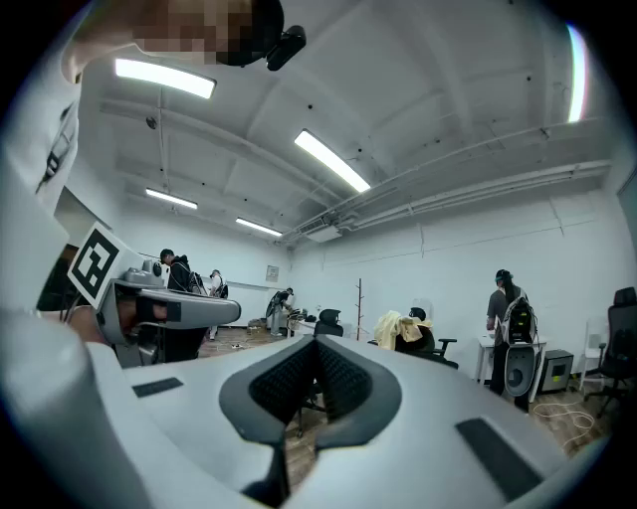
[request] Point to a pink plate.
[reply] I can't spot any pink plate.
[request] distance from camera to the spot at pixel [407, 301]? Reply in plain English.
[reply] Estimated at 7.5 feet.
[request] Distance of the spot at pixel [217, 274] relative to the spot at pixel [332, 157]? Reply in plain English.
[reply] Looks like 10.5 feet.
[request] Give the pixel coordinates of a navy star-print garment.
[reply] I don't see a navy star-print garment.
